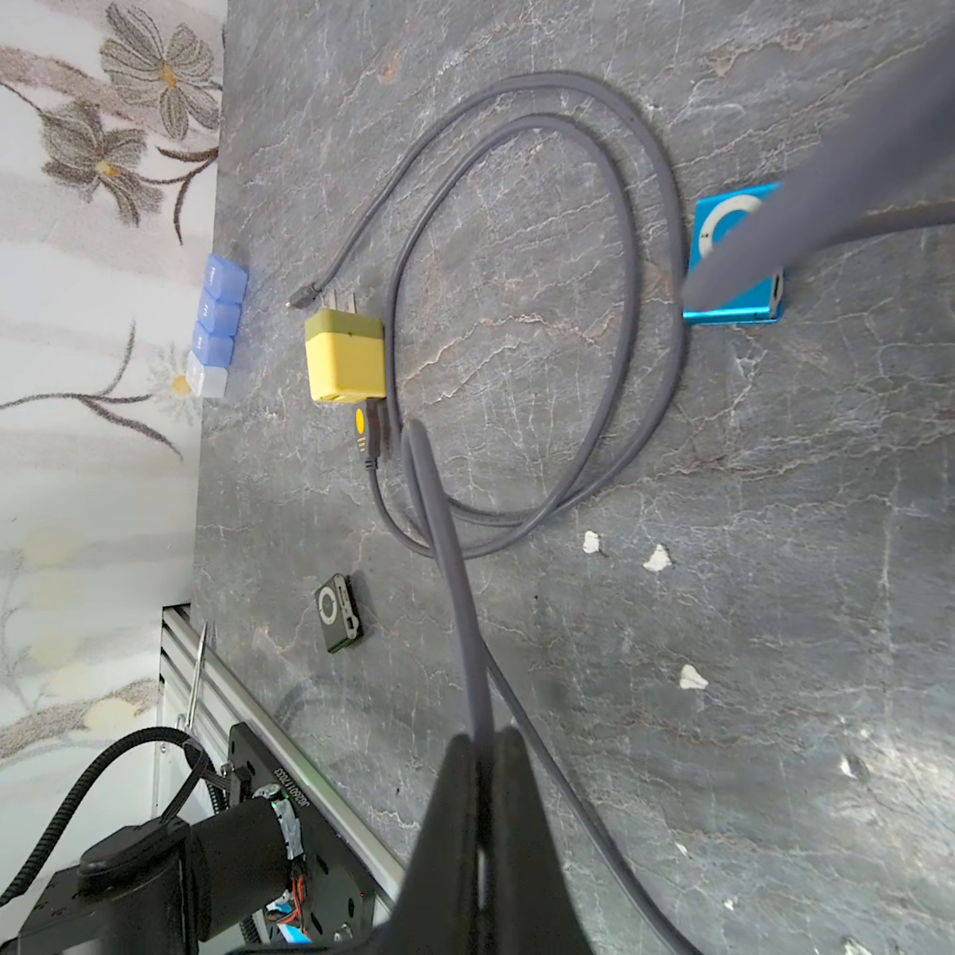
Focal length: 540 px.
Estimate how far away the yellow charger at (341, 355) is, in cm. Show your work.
Actual span: about 4.4 cm
Edges: (307, 356), (383, 354)
Span in pixels = sqrt((383 - 307)^2 + (356 - 354)^2) = 76 px
Depth = focal length * actual span / span in pixels = 540 * 4.4 / 76 = 31.3 cm
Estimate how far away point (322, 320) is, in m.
0.307
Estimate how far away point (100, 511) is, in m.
0.558
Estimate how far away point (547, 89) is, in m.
0.244
